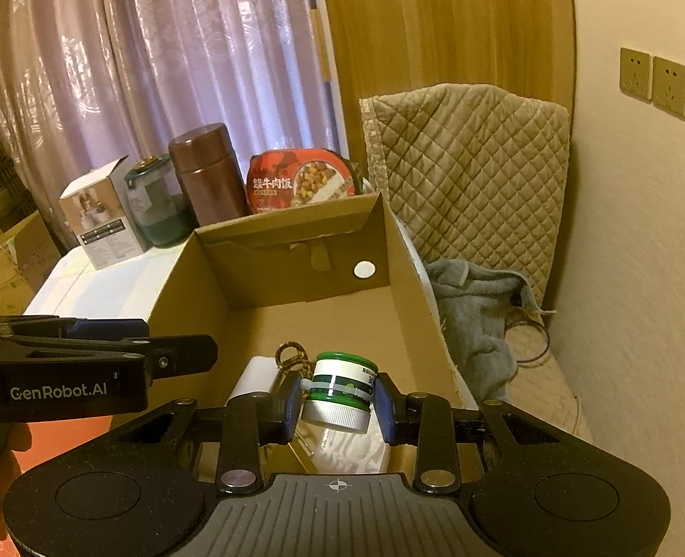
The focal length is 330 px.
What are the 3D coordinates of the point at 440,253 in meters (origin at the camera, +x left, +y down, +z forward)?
(-0.193, -0.051, 0.656)

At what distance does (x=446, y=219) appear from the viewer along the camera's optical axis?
0.621m

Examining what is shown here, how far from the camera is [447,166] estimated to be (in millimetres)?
563

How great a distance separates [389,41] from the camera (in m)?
0.483

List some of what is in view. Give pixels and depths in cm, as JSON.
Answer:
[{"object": "box", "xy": [411, 276], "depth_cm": 25.8}]

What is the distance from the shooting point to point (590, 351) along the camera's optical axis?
62.8 cm

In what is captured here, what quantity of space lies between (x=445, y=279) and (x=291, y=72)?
3.584ft

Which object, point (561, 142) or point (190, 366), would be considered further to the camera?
point (561, 142)

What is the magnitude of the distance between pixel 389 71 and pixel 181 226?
0.473 metres

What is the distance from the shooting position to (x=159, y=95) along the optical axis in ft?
3.769

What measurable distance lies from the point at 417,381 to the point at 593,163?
2.014 feet

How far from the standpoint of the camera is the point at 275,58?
1.137 m

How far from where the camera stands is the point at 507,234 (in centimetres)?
63.7

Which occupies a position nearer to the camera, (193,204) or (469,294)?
(193,204)

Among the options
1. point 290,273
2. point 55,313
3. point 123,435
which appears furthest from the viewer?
point 55,313

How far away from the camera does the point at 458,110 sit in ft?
1.701

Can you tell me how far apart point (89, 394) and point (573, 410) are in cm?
76.2

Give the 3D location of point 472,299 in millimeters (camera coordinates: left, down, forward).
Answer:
(-265, 40, 659)
